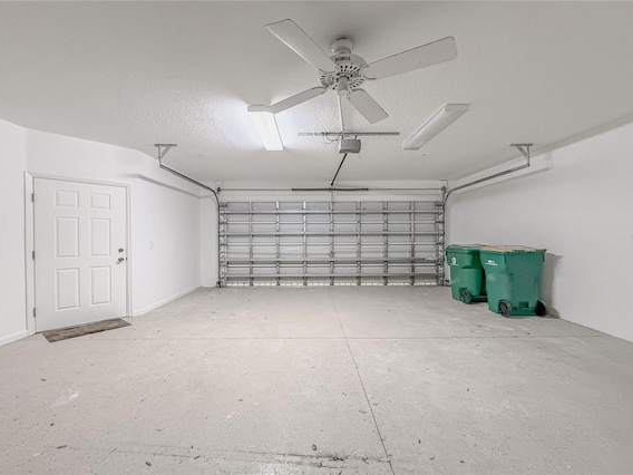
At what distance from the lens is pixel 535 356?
2717 mm

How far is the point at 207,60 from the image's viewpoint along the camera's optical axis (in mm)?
1999

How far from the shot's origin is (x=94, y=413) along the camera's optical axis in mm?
1842

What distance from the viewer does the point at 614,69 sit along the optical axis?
2.15 m

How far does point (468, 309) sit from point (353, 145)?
3.41 m

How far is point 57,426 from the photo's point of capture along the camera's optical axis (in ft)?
5.61

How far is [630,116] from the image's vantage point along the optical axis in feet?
9.89

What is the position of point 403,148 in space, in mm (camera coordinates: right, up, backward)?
(1388, 1406, -4160)

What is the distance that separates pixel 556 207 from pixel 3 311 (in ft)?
24.7

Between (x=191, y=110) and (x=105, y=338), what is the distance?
2913 mm

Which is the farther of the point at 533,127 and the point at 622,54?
the point at 533,127

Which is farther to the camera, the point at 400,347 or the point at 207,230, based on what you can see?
the point at 207,230

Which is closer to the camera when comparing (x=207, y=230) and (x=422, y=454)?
(x=422, y=454)

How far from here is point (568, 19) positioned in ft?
5.40

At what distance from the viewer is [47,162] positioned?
3.39 meters

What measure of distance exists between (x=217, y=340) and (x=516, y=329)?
387 cm

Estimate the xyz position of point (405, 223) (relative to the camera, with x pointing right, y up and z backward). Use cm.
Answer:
(229, 36, -678)

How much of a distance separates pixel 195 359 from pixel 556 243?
5220mm

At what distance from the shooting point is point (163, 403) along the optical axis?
1.96 metres

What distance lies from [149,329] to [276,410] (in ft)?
8.37

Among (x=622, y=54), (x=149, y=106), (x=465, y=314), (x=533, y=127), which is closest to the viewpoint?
(x=622, y=54)

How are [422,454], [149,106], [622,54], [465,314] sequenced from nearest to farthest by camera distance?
[422,454]
[622,54]
[149,106]
[465,314]

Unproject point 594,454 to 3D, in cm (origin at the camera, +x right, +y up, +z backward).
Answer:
(159, -124, -151)
